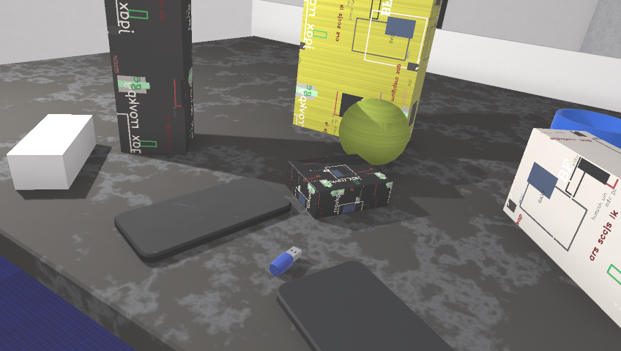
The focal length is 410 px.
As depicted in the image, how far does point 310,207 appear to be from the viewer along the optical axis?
383 millimetres

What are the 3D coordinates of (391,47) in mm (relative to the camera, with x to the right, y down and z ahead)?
(99, -156, 501)

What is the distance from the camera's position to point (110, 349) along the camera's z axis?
1.12m

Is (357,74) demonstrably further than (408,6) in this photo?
Yes

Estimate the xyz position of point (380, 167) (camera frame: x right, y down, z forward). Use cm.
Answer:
(8.5, -1.0, 50.1)

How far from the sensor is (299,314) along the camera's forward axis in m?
0.26

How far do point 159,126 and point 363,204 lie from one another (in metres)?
0.24

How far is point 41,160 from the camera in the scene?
0.36 m

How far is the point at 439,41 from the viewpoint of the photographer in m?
1.03

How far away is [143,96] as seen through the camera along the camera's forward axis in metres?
0.44

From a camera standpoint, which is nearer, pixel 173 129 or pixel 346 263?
pixel 346 263

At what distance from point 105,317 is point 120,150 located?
24.2 cm

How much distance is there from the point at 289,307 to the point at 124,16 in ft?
1.06

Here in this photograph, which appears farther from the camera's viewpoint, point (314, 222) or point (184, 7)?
point (184, 7)

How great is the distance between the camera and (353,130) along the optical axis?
0.47m

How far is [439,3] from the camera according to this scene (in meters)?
0.50

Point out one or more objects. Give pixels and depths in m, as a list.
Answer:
- plug (285, 261): 0.306 m
- box (337, 185): 0.382 m
- phone (198, 218): 0.348 m
- block (53, 152): 0.369 m

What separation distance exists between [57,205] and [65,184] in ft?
0.10
